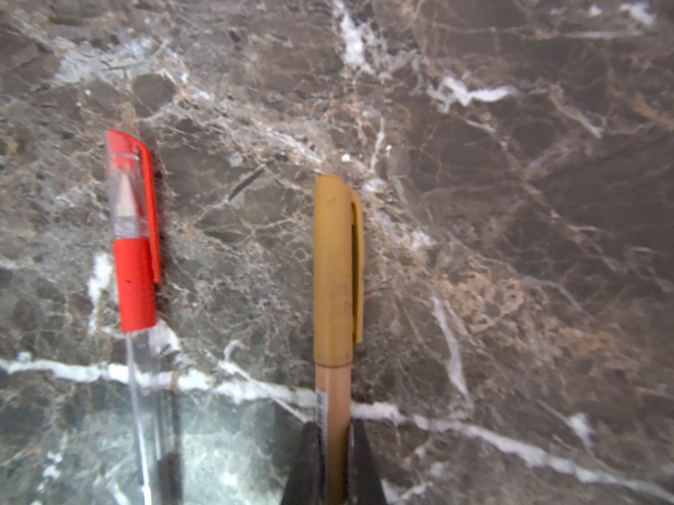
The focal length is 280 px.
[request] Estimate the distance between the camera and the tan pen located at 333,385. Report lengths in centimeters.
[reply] 8.9
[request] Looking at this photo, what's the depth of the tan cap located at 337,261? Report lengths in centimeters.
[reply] 9.2
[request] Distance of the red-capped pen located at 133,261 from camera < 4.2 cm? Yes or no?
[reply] No.
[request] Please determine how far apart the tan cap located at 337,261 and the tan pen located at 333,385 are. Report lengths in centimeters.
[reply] 3.6
